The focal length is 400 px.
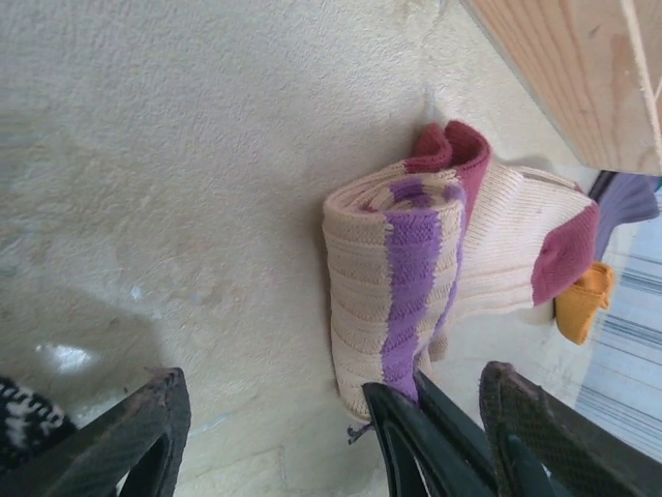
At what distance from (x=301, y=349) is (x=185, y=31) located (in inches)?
3.92

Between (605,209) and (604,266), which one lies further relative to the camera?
(605,209)

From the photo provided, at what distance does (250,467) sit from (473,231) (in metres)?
0.127

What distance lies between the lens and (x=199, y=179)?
9.7 cm

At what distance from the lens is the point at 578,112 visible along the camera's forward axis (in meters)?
0.209

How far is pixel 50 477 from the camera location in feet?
0.179

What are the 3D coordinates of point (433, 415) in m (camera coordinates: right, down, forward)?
(0.035, 0.056, 0.131)

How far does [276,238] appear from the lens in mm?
118

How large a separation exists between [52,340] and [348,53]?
0.105m

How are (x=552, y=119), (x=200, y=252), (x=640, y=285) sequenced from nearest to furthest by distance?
(x=200, y=252) < (x=552, y=119) < (x=640, y=285)

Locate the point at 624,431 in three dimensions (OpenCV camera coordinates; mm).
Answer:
(422, 262, 565)

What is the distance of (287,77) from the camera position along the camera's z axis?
0.106m

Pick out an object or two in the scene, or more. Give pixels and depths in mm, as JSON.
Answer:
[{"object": "tan sock", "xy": [487, 260], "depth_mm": 194}]

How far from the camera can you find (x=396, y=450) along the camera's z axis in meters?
0.137

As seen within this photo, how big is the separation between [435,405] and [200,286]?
0.275ft

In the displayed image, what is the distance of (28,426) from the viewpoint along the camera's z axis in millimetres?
68

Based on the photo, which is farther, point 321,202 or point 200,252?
point 321,202

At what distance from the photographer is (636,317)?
0.564 meters
